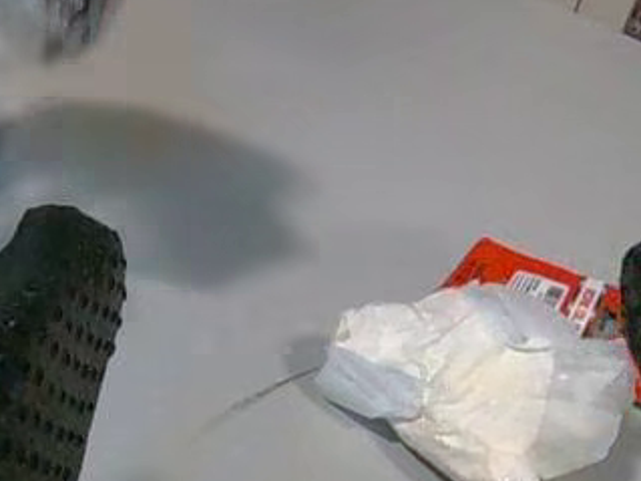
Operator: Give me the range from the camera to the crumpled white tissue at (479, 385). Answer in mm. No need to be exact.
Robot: 200
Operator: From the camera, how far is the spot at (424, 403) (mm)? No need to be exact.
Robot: 202
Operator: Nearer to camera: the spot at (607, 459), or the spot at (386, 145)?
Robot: spot at (607, 459)
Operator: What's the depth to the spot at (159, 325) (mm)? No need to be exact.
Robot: 229
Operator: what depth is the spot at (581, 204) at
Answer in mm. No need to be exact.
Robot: 335
